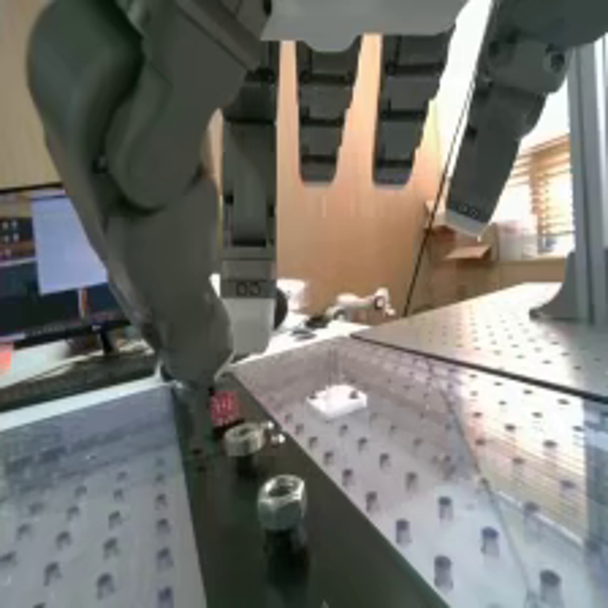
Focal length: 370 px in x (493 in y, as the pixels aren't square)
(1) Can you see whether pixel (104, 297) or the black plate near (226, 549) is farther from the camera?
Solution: pixel (104, 297)
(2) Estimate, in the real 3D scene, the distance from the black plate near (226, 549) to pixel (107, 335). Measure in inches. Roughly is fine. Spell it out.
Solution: forty-one inches
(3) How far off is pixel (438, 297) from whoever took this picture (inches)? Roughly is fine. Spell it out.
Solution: one hundred thirty-three inches
